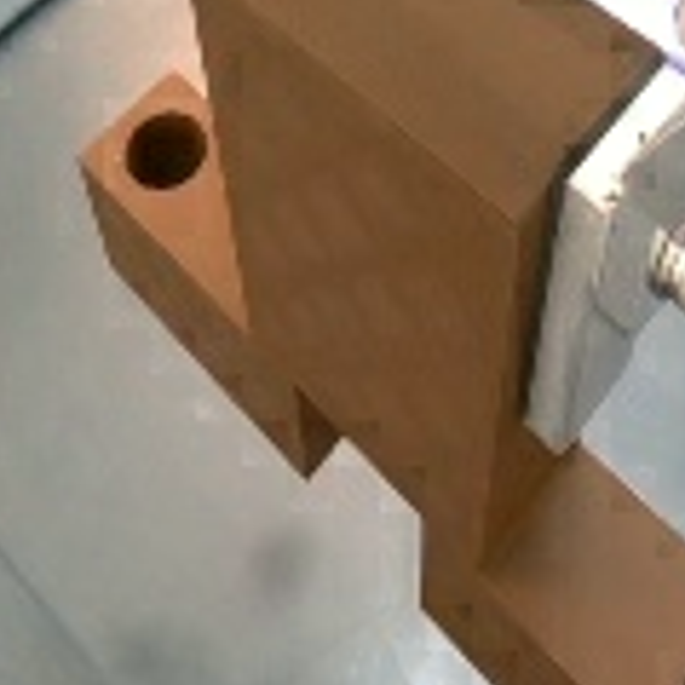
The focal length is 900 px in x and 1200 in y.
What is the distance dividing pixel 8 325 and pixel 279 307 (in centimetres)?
35.1

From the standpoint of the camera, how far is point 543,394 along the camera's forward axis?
12.3 centimetres

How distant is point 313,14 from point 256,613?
0.308m

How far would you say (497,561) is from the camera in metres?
0.154

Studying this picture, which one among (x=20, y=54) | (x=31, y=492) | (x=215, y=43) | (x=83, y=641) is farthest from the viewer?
(x=20, y=54)

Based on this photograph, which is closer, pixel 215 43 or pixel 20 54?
pixel 215 43

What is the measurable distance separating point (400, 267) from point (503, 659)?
7.1 cm

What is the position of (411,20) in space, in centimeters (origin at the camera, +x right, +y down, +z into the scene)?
(0.9, -3.0, 11.2)

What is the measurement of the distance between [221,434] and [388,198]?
333 millimetres

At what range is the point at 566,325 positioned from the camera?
0.363ft

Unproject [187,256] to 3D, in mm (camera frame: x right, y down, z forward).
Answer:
(-33, -13, 191)

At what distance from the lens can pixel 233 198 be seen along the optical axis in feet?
0.495

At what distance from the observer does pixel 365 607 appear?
0.395 metres

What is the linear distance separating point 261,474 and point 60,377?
4.44 inches

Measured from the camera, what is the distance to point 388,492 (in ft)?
1.376

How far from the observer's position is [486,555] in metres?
0.151

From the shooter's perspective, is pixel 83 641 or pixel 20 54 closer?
pixel 83 641

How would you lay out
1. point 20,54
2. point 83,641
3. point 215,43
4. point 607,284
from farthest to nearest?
point 20,54 → point 83,641 → point 215,43 → point 607,284

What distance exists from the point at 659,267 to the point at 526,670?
0.070 metres

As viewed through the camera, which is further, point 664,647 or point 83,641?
point 83,641

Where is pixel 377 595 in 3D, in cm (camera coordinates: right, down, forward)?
(1.6, 8.5, 39.7)

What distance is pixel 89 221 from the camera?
499mm

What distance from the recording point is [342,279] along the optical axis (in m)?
0.135
